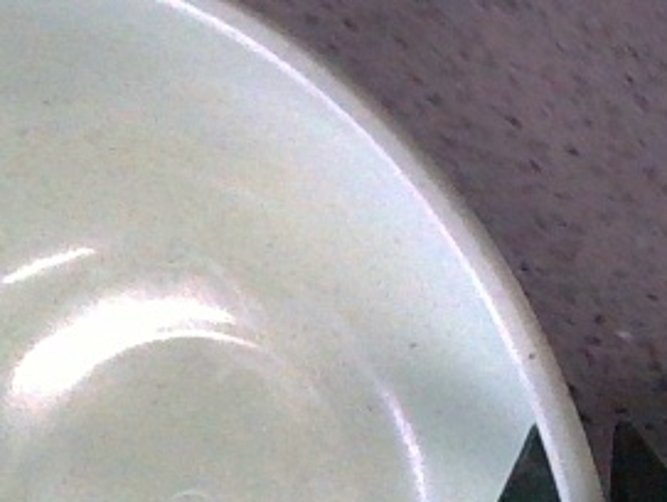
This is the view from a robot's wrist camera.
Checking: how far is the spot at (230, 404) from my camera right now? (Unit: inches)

5.7 inches

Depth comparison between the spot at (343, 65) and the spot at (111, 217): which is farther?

the spot at (343, 65)

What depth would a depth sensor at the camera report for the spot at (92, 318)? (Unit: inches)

5.9 inches

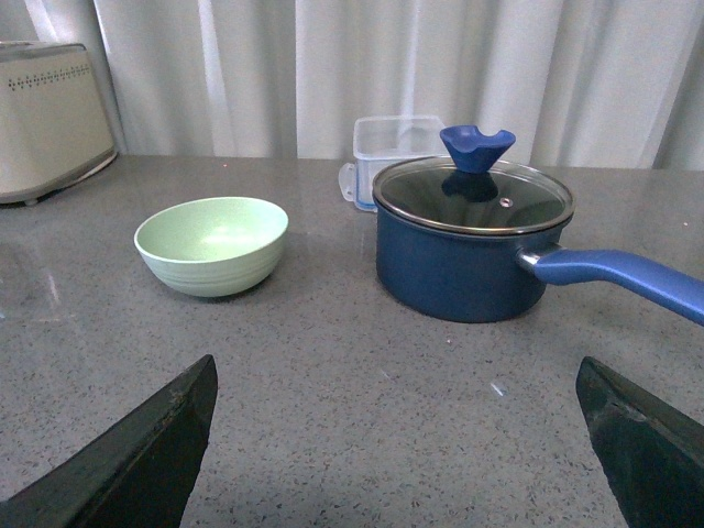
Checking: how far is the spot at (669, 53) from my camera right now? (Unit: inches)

24.3 inches

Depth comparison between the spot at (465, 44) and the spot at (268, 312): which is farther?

the spot at (465, 44)

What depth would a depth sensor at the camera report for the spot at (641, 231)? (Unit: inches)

20.2 inches

